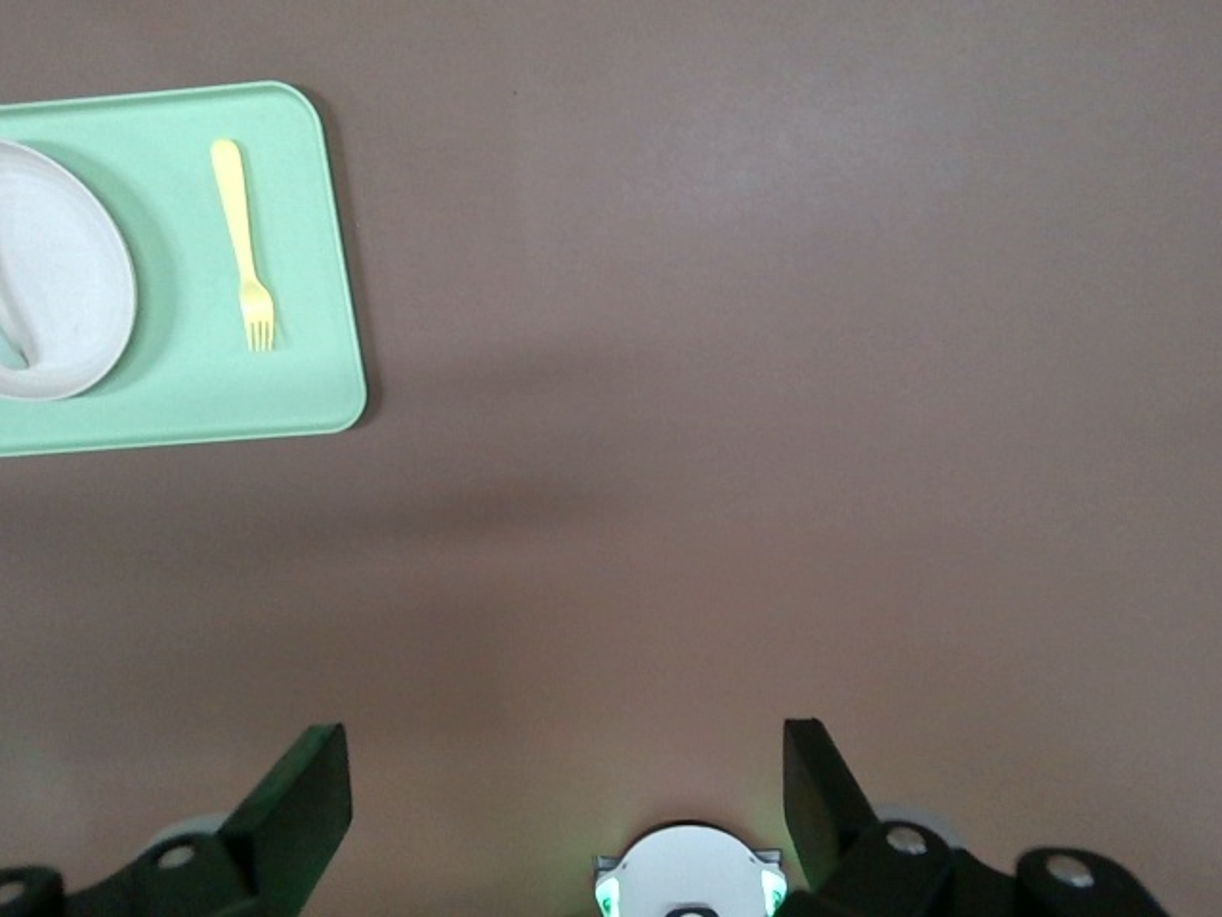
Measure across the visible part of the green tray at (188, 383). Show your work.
Physical size: about 27.3 cm
Opposite edges: (159, 92), (184, 442)
Apparent size = sqrt((184 - 159)^2 + (442 - 92)^2) = 351 px
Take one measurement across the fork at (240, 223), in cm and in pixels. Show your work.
Physical size: about 16.0 cm
Opposite edges: (224, 138), (265, 350)
Apparent size = sqrt((265 - 224)^2 + (350 - 138)^2) = 216 px
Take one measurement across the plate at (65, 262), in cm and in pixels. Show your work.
Physical size: about 17.9 cm
Opposite edges: (67, 170), (67, 396)
Apparent size = 396 - 170 = 226 px
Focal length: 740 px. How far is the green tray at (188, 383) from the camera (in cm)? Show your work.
Depth = focal length * physical size / apparent size = 740 * 27.3 / 351 = 57.6 cm
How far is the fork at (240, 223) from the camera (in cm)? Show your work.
Depth = focal length * physical size / apparent size = 740 * 16.0 / 216 = 54.8 cm
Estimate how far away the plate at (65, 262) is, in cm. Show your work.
Depth = focal length * physical size / apparent size = 740 * 17.9 / 226 = 58.6 cm
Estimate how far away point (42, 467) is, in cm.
64.1
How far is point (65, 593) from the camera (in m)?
0.676
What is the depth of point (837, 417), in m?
0.599
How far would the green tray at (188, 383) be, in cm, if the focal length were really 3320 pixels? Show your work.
Depth = focal length * physical size / apparent size = 3320 * 27.3 / 351 = 258.2 cm
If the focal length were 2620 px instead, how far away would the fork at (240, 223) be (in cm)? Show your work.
Depth = focal length * physical size / apparent size = 2620 * 16.0 / 216 = 194.1 cm
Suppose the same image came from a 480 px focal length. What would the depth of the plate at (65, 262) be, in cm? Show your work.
Depth = focal length * physical size / apparent size = 480 * 17.9 / 226 = 38.0 cm
